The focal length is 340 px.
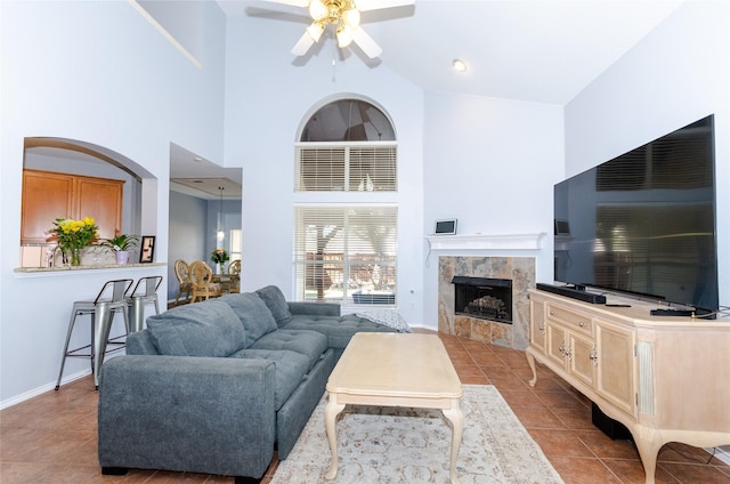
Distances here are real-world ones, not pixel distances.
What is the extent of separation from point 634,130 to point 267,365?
128 inches

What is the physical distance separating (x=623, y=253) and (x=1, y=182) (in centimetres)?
449

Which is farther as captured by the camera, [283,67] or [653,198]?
[283,67]

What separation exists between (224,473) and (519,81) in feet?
15.2

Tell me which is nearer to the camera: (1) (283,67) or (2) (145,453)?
(2) (145,453)

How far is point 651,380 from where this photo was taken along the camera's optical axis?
1.73 meters

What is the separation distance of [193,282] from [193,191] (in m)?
2.71

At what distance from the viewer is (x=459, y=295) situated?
16.3 feet

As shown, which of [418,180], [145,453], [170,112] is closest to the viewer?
[145,453]

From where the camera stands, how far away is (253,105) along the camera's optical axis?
5.61 metres

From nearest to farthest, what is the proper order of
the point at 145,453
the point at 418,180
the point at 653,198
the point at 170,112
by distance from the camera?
the point at 145,453
the point at 653,198
the point at 170,112
the point at 418,180

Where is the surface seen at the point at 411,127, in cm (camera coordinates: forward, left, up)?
(547, -74, 184)

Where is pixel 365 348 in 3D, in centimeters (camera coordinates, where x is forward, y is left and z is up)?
(242, 0, -76)

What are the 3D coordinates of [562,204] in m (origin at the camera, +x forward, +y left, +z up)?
(3.26, -1.89, 0.35)

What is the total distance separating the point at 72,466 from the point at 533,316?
134 inches

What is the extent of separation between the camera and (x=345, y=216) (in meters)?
5.55

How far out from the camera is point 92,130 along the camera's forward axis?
10.6 feet

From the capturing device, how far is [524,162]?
14.4ft

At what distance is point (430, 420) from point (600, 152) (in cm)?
290

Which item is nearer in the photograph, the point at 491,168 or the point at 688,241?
the point at 688,241

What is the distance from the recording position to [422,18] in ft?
13.1

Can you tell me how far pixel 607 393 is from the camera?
2.02 m

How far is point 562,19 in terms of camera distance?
3.04 metres
